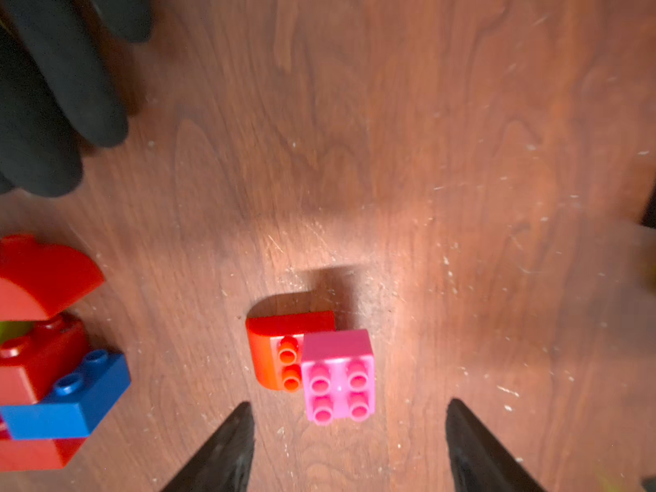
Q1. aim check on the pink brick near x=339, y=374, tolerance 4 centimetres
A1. Yes.

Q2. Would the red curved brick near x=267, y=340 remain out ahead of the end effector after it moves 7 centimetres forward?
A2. No.

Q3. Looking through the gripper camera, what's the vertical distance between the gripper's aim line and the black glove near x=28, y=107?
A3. 8.7 centimetres up.

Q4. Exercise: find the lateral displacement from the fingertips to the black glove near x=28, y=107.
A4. 11.5 centimetres to the left.

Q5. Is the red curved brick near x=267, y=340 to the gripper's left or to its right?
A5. Left.

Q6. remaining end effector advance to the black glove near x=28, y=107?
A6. 4.7 centimetres.

